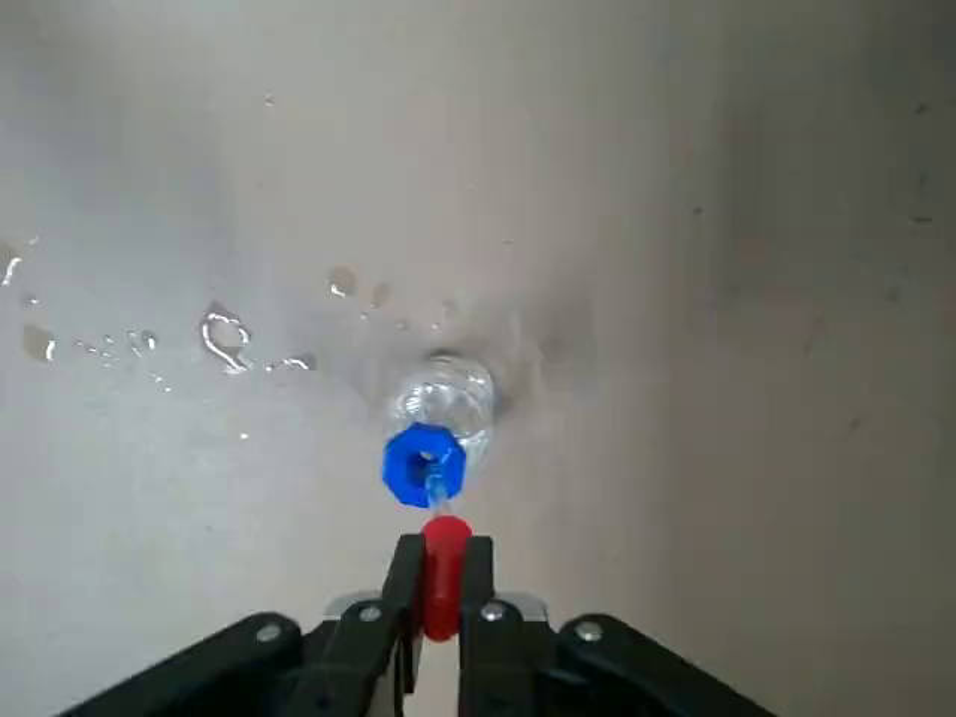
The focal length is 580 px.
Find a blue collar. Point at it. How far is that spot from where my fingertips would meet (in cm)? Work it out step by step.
Where the fingertips would meet: pixel (448, 563), depth ≈ 15.6 cm
Blue collar: pixel (423, 460), depth ≈ 24.3 cm
Ahead = object depth - fingertip depth = 24.3 - 15.6 = 8.7 cm
Right of the fingertips ≈ -1.5 cm
Down from the fingertips ≈ -1.3 cm
Distance = √(ahead² + right² + down²) = √(8.7² + (-1.5)² + (-1.3)²) = 8.9 cm
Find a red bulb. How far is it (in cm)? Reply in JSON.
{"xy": [438, 575], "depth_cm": 13.9}
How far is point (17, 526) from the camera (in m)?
0.38
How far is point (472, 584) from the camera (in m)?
0.12
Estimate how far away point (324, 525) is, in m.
0.36
